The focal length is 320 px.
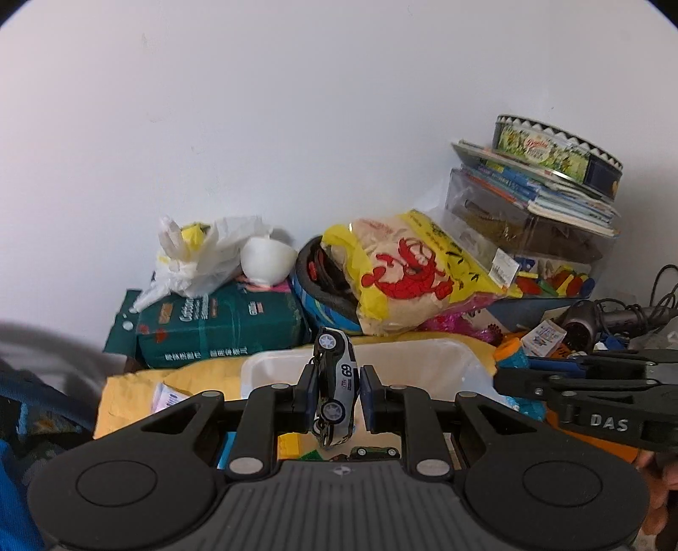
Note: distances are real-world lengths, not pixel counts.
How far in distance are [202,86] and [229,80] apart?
4.6 cm

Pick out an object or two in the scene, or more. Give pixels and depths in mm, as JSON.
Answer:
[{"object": "toy car", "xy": [335, 388], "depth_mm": 129}]

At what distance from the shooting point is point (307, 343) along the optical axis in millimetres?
489

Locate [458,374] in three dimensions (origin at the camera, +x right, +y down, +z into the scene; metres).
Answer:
(0.147, 0.090, 0.357)

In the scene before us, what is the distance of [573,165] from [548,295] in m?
0.246

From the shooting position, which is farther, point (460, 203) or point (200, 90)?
point (460, 203)

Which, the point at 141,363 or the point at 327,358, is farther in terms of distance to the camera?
the point at 141,363

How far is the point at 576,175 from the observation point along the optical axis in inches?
12.94

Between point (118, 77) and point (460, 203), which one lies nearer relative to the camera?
point (118, 77)

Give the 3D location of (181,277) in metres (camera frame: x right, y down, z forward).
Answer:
(-0.213, -0.031, 0.394)

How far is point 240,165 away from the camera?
483 mm

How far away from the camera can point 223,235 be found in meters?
0.432

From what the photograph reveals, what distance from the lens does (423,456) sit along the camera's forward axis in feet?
0.208

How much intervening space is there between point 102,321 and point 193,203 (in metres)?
0.345

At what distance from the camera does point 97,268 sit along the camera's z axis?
0.492m

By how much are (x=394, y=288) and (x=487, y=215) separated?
0.790ft

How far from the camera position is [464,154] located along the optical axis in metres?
0.556

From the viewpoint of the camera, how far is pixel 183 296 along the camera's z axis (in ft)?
1.528
